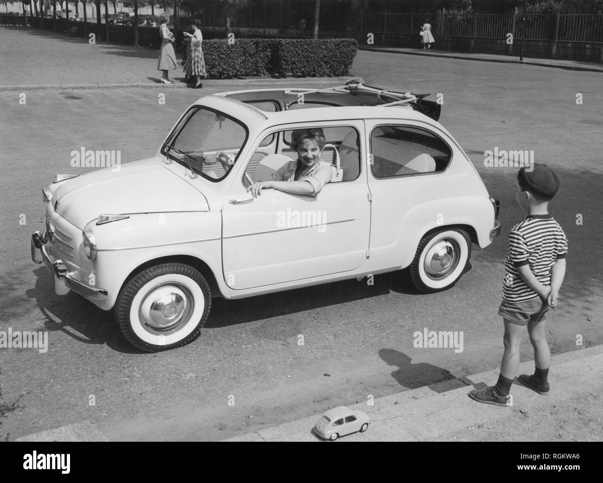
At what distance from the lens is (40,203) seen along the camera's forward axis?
346 inches

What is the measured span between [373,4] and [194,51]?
3429 cm

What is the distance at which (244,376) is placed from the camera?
499 centimetres

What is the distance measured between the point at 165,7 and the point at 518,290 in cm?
7537

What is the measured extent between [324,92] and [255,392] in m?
3.08

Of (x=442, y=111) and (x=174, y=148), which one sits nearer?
(x=174, y=148)

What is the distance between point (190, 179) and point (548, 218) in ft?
9.31

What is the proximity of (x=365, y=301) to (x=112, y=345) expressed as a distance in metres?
2.32

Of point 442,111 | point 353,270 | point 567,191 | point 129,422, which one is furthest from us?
point 442,111

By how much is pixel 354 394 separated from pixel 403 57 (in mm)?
34361

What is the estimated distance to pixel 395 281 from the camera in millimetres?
6844

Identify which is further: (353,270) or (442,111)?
(442,111)

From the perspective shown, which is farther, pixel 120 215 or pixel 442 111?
pixel 442 111

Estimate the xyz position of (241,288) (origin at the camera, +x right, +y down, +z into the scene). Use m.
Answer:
(-0.48, 0.37, 5.46)

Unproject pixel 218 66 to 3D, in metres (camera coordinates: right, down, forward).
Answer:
(-2.63, -5.57, 21.94)

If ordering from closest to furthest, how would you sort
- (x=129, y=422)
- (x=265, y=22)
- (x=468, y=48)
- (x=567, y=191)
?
(x=129, y=422), (x=567, y=191), (x=468, y=48), (x=265, y=22)

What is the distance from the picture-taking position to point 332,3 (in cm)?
5256

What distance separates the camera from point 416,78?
25188 millimetres

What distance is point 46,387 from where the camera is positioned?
4.72m

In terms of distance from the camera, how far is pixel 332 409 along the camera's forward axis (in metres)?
4.05

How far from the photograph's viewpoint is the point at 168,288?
5.16 metres

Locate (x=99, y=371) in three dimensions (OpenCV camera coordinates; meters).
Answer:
(-1.44, 0.93, 4.94)
